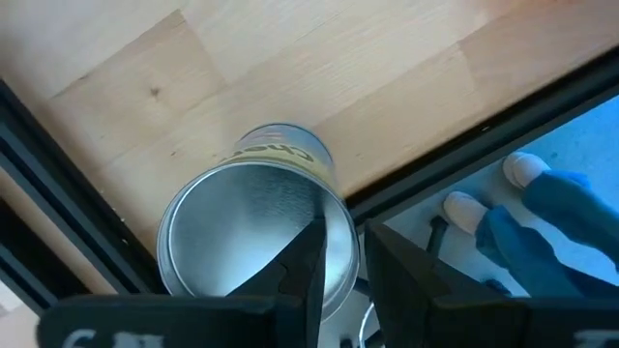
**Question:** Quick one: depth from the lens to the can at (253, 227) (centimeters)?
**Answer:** 10.8 centimeters

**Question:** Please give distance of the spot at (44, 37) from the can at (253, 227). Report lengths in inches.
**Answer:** 6.5 inches

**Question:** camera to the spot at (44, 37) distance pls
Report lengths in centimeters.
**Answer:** 16.7 centimeters

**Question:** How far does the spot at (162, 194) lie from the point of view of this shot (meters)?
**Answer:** 0.196 meters

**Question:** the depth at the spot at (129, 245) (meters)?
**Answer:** 0.194 meters

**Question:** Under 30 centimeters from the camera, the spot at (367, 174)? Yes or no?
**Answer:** Yes

